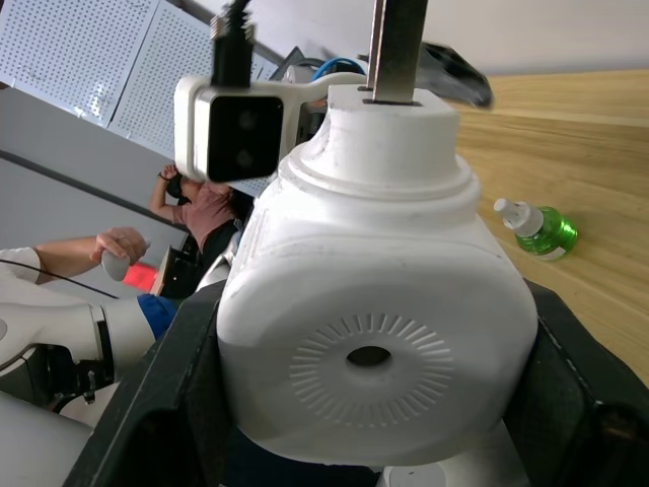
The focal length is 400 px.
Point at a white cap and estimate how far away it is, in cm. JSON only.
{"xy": [521, 217], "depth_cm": 33.4}
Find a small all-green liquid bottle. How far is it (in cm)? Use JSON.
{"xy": [546, 233], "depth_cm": 33.8}
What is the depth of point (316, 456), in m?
0.084
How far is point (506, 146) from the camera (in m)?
0.465
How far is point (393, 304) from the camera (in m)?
0.064
